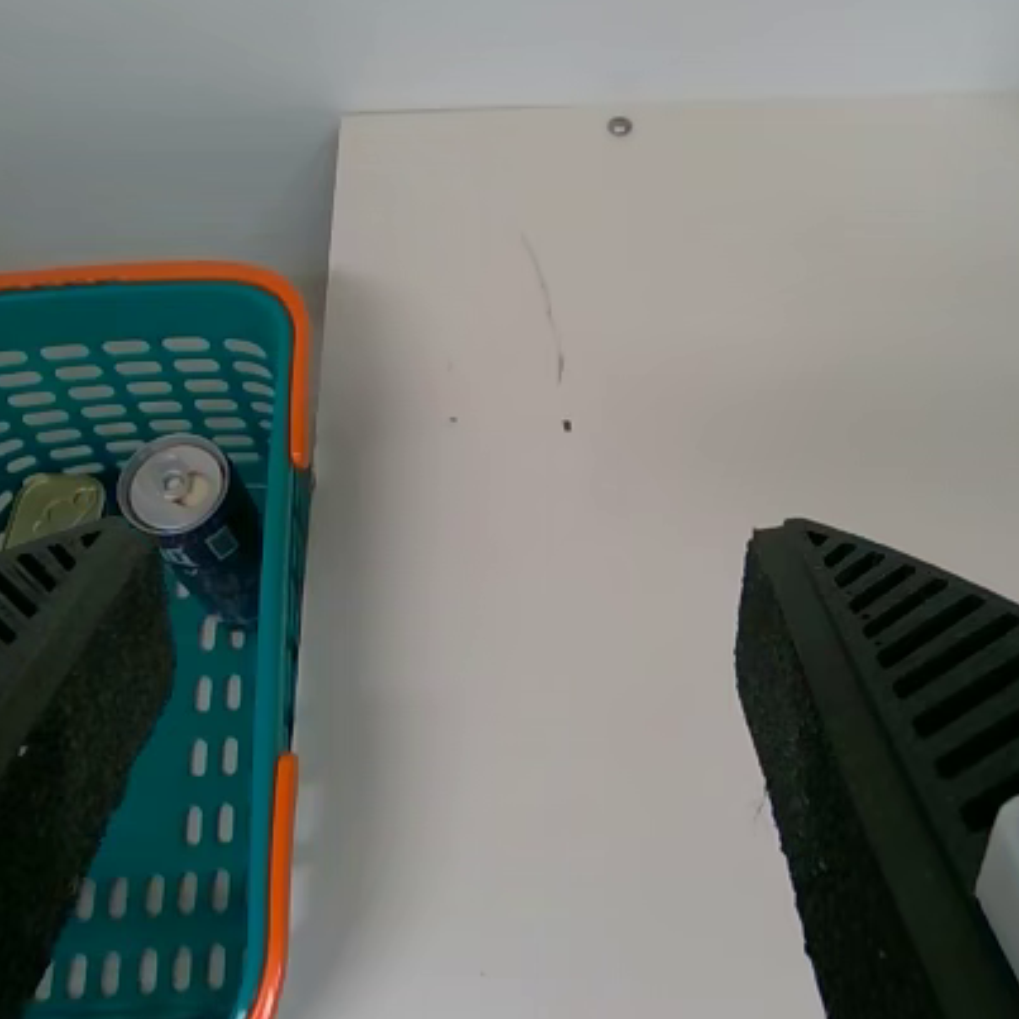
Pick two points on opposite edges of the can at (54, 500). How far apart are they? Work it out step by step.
Real size ≈ 5.7 cm
Opposite edges: (11, 515), (100, 486)
Size in pixels = √((100 - 11)² + (515 - 486)²) = 94 px
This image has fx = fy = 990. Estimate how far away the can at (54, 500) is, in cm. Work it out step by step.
Distance from the camera = focal length · real size / size in pixels = 990 · 5.7 / 94 = 60.0 cm
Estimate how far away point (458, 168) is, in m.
0.587
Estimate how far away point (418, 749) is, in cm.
43.3
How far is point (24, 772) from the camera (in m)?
0.082
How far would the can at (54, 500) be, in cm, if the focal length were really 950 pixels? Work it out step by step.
Distance from the camera = focal length · real size / size in pixels = 950 · 5.7 / 94 = 57.6 cm
